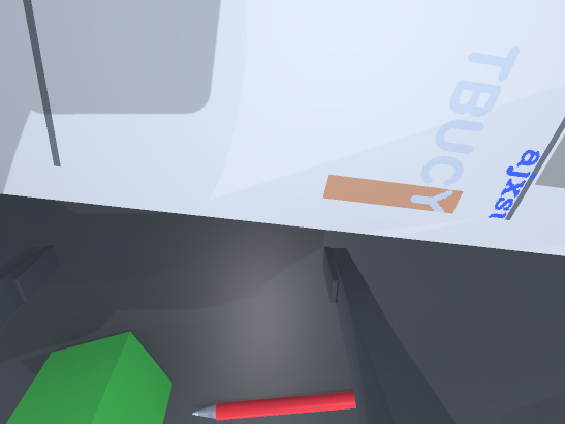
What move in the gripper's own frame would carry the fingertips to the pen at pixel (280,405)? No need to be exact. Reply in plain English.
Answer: 3 cm to the right, 10 cm down and 1 cm forward, relative to the hand.
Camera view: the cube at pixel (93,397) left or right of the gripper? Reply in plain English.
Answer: Hmm, left.
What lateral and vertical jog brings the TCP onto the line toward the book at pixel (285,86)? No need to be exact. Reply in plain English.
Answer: Translate 3 cm to the right and 6 cm up.
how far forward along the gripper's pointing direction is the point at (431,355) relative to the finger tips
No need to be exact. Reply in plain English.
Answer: Roughly 2 cm ahead of the tips.
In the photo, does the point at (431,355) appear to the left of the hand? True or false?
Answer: False
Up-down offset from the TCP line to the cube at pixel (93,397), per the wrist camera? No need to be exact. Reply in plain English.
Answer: The cube at pixel (93,397) is 5 cm down.
